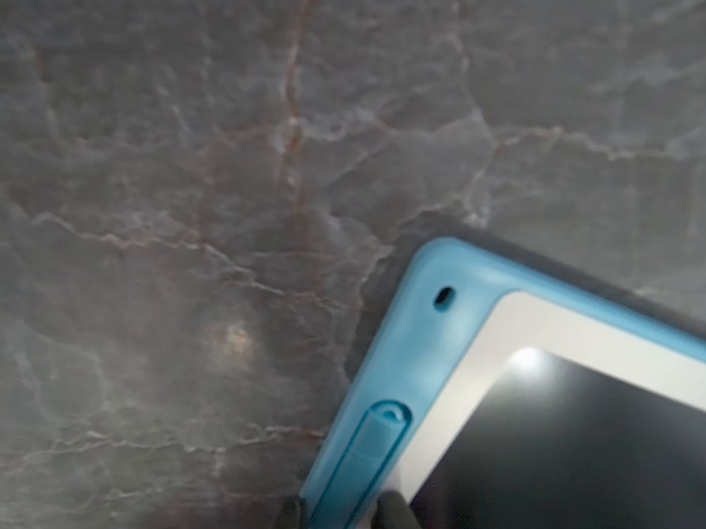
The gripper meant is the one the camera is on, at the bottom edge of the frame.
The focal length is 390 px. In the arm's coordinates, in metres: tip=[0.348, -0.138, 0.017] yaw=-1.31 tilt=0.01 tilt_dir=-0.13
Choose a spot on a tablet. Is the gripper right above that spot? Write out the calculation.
Tablet: pixel (649, 492)
Going straight down, the gripper lands at: (332, 515)
Offset right in the image ≈ 0.073 m
Offset up in the image ≈ 0.010 m
Image right, in the arm's axes = (cos(yaw), sin(yaw)) = (cos(-1.31), sin(-1.31)) = (0.258, -0.966)
Image up, in the arm's axes = (-sin(yaw), cos(yaw)) = (0.966, 0.258)
Move = offset right × image right + offset up × image up = 0.073 × (0.258, -0.966) + 0.010 × (0.966, 0.258) = (0.028, -0.068) m
New position = tip + move = (0.348, -0.138) + (0.028, -0.068) = (0.376, -0.206) m
Length of the move = √(0.028² + (-0.068)²) = 0.074 m
Lined up (within 0.02 m)? 0.074 ≥ 0.02, so no
